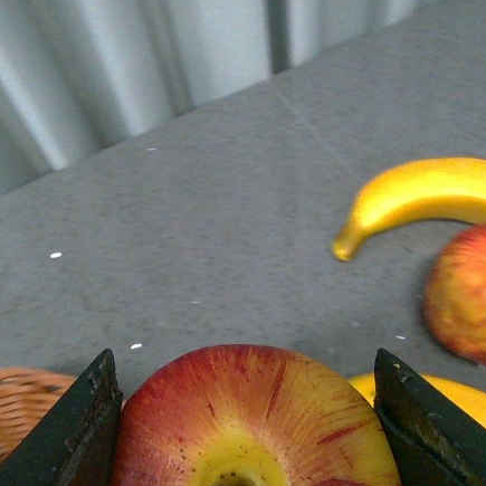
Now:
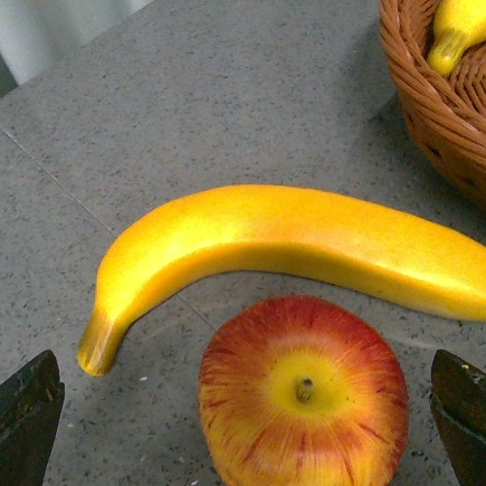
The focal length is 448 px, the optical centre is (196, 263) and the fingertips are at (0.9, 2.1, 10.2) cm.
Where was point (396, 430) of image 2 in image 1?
out of view
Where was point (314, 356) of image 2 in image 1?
out of view
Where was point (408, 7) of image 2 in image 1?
out of view
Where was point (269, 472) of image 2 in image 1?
out of view
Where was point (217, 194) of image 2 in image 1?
[456, 161]
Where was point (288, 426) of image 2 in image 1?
out of view
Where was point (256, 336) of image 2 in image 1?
out of view
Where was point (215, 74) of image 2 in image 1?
[453, 82]
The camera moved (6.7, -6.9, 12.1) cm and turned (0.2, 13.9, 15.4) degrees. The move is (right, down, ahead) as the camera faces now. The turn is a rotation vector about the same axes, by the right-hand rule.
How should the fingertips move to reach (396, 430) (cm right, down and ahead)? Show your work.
In image 1: out of view, so can't triangulate
Depth ≈ 12.6 cm
Right of the camera = (x - centre x) · depth / focal length = (396 - 196) · 12.6 / 448 = 5.6 cm
Down from the camera = (y - centre y) · depth / focal length = (430 - 263) · 12.6 / 448 = 4.7 cm
From the fingertips = (right, down, depth) - fingertips = (5.6, 4.7, 12.6) - (0.9, 2.1, 10.2) = (4.7, 2.6, 2.4) cm
If I closed now, would that point be between the fingertips? no
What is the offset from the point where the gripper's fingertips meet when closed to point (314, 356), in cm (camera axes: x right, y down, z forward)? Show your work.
In image 1: out of view, so can't triangulate
Depth ≈ 13.6 cm
Right of the camera = (x - centre x) · depth / focal length = (314 - 196) · 13.6 / 448 = 3.6 cm
Down from the camera = (y - centre y) · depth / focal length = (356 - 263) · 13.6 / 448 = 2.8 cm
From the fingertips = (right, down, depth) - fingertips = (3.6, 2.8, 13.6) - (0.9, 2.1, 10.2) = (2.7, 0.7, 3.4) cm
If I closed now, would that point be between the fingertips? no
